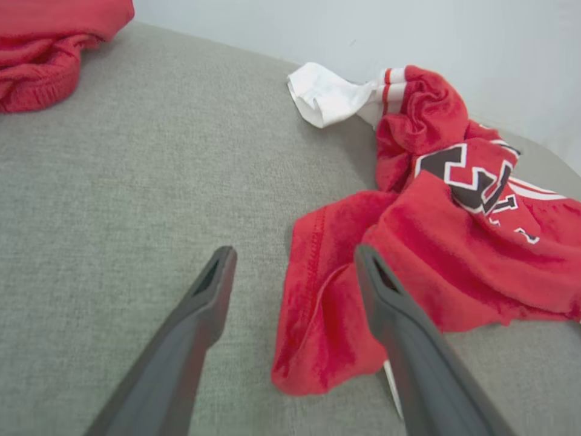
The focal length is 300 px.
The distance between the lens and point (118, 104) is 18.2 cm.
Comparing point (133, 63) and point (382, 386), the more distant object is point (133, 63).
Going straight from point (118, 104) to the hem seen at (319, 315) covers 17.3 cm.
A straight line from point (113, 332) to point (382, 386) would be 12.2 cm long.
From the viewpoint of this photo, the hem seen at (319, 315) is 13.1 cm away.
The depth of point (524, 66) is 63.6 cm.
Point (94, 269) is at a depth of 12.5 cm.
